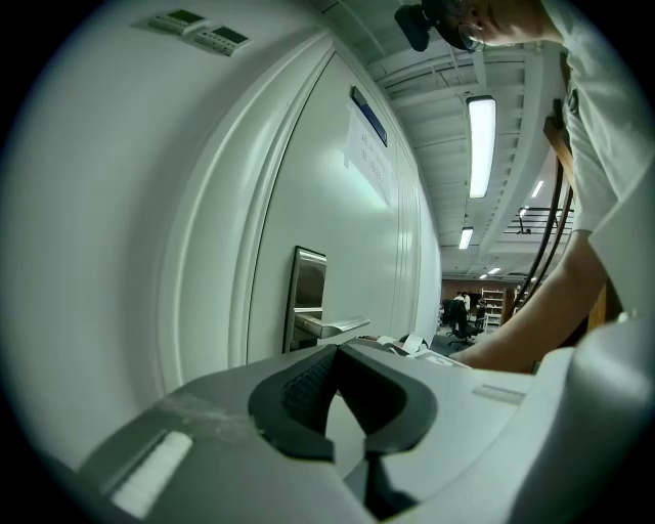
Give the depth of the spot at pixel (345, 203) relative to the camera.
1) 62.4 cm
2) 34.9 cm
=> 2
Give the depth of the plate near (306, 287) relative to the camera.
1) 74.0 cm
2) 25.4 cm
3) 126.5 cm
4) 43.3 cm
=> 2
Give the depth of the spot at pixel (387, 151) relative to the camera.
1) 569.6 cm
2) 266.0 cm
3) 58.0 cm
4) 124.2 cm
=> 3
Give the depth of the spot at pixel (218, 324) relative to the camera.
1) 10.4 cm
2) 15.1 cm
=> 2
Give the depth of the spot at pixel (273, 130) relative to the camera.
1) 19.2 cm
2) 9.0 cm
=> 1
